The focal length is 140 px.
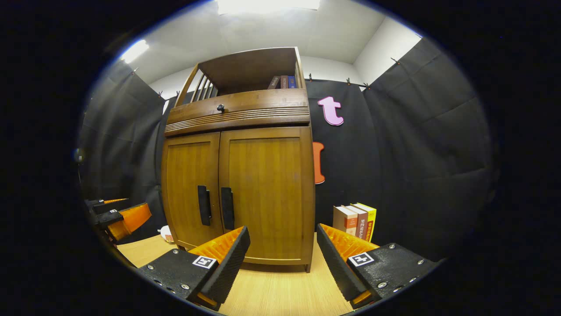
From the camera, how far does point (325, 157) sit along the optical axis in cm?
93.6

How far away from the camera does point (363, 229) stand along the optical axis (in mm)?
393

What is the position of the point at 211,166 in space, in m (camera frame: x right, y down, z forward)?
(-0.225, 0.018, 0.406)

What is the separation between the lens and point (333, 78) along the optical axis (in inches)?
66.92

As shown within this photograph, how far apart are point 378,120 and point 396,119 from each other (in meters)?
0.198

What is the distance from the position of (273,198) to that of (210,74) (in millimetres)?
911

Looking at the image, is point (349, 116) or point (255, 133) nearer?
point (255, 133)

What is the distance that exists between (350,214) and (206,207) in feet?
1.552

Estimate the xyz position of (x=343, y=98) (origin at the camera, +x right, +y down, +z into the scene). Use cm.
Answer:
(53.2, -61.9, 101.5)

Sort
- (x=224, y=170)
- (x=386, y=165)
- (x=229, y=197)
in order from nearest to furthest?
(x=229, y=197) < (x=224, y=170) < (x=386, y=165)

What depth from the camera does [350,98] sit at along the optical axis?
1010 mm

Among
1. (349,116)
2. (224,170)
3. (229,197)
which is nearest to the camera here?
(229,197)

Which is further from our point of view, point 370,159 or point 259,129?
point 370,159

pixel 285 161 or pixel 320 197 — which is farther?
pixel 320 197

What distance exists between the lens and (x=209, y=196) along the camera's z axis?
1.263 ft

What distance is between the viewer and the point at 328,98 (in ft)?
3.313

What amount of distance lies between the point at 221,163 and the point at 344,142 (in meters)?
0.854

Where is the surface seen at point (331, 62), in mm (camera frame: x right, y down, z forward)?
(874, -1990, 1787)

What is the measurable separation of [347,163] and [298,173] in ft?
2.204

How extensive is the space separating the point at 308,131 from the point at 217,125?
0.968 feet

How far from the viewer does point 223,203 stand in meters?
0.358

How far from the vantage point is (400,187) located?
2.215 ft

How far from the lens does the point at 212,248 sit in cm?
8.9
